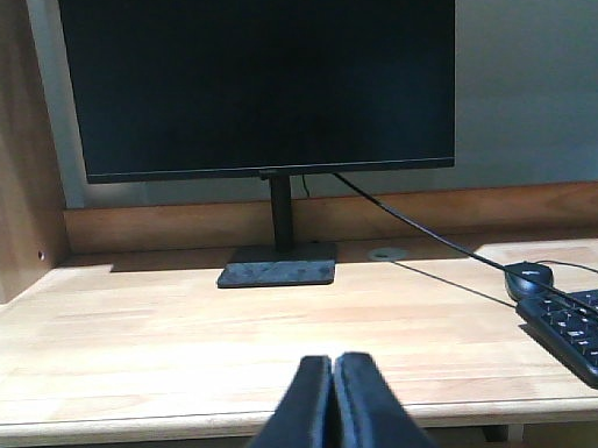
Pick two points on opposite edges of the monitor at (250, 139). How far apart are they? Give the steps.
Actual size ≈ 52.7 cm
Endpoints: (80, 139), (454, 139)
Size in the image = 454 - 80 = 374 px
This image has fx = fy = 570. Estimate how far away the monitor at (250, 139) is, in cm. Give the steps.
Distance from the camera = focal length * actual size / size in the image = 570 * 52.7 / 374 = 80.3 cm
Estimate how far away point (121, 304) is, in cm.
80.0
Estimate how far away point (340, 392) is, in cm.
9.9
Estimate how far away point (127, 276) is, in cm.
90.6
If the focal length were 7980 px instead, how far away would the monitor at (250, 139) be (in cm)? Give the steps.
Distance from the camera = focal length * actual size / size in the image = 7980 * 52.7 / 374 = 1124.5 cm
